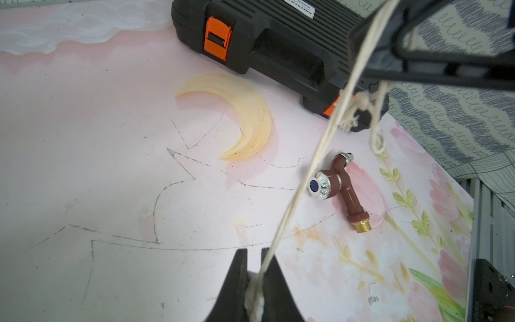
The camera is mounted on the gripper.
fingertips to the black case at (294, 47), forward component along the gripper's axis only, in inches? Approximately 10.8 in.
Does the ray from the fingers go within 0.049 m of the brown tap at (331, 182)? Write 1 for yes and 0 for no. 0
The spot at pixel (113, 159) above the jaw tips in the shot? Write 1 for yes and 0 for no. 1.
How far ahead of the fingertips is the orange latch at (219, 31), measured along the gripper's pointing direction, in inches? I'd say 9.7 in.
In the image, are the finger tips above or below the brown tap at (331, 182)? The finger tips appear below the brown tap at (331, 182) in the image.
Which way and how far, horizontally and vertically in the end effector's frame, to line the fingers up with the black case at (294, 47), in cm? The sideways and vertical offset from the gripper's axis to the black case at (294, 47) is 6.5 cm right and 10.3 cm up.
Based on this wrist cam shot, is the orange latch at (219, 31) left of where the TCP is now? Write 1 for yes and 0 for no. 1
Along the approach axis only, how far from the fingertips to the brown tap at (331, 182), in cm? About 13.6 cm.
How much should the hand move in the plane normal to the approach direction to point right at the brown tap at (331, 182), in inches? To line the gripper up with the brown tap at (331, 182) in its own frame, it should move 4.0 in right and 1.9 in down.
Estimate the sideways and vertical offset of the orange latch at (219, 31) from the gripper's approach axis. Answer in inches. The gripper should go 2.0 in left and 4.8 in up.
